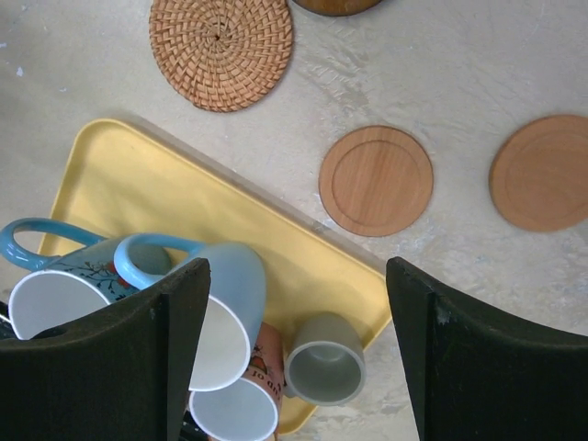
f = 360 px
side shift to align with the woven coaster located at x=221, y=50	2.3in to the left
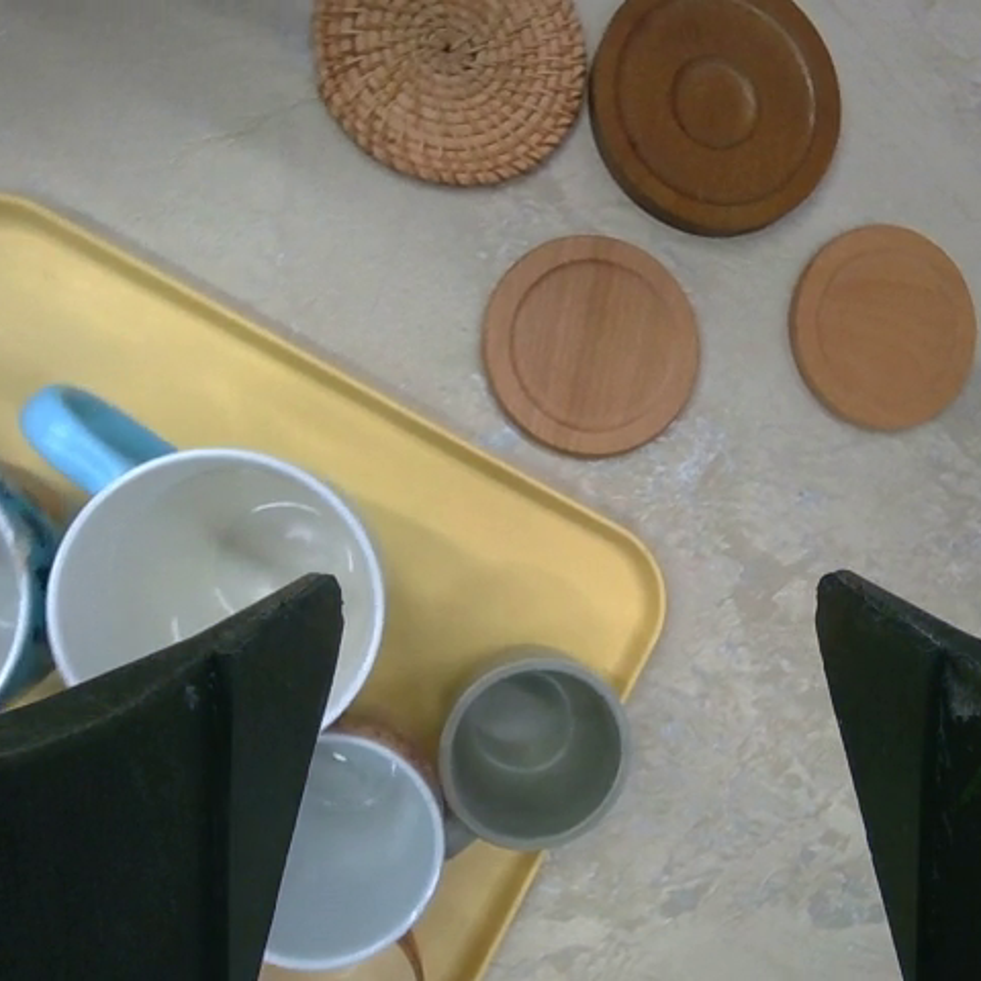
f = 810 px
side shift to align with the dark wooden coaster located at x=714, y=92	2.2in to the right
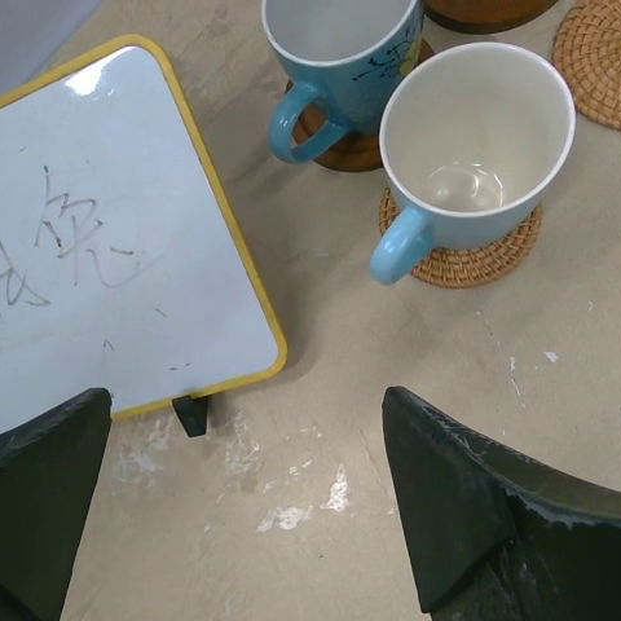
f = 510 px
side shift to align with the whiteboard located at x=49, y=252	5.1in to the left
